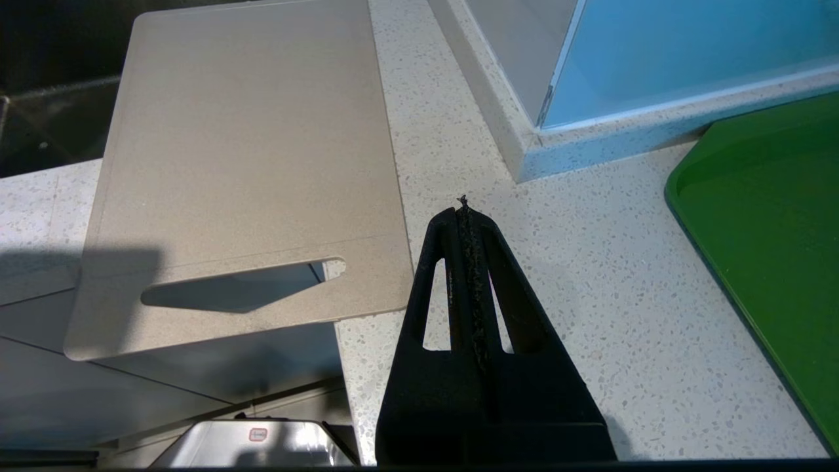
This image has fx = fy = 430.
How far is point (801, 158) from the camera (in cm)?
38.7
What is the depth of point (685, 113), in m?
0.349
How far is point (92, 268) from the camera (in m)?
0.312
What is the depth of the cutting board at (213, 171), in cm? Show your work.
True size ≈ 24.5 cm
Endpoints: (96, 190), (390, 143)
Size in the image = √((390 − 96)² + (190 − 143)²) = 298 px
Depth = focal length × true size / size in the image = 430 × 24.5 / 298 = 35.4 cm
